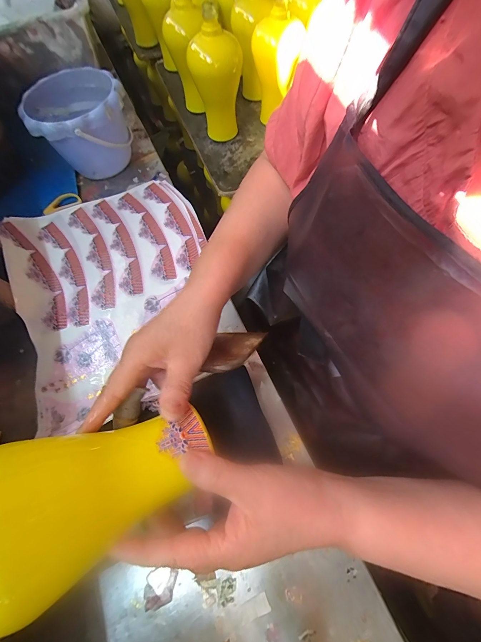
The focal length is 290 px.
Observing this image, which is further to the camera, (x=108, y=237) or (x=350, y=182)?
(x=108, y=237)

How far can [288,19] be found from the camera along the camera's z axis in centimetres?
51.5

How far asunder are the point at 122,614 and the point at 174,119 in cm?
143.2

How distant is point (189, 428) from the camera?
22.5 cm

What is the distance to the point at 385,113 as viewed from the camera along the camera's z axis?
17.4 cm

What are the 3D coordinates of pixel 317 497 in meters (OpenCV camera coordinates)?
(0.055, 0.127, 0.206)

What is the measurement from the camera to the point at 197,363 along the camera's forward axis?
0.246m

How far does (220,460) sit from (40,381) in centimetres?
28.2

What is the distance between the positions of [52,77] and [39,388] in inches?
19.36

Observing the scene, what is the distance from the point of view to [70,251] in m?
0.457

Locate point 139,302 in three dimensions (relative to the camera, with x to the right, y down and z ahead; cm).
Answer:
(-14.2, -2.5, 40.3)

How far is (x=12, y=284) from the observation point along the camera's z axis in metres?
0.400

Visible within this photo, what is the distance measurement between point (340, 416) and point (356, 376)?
123 mm

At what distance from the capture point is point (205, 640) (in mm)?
259

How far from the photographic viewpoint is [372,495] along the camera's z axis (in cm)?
21.7

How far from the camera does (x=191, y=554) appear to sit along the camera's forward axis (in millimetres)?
190

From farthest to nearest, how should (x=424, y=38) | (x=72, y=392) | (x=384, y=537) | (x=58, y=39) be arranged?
(x=58, y=39) → (x=72, y=392) → (x=384, y=537) → (x=424, y=38)

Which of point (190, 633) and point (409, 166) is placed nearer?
point (409, 166)

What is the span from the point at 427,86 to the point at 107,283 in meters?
0.409

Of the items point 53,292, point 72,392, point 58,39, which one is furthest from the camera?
point 58,39

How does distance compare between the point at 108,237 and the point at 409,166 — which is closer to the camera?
the point at 409,166

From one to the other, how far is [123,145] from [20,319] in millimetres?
333

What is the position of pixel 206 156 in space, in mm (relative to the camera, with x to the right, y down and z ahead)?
(-80, -379, 659)
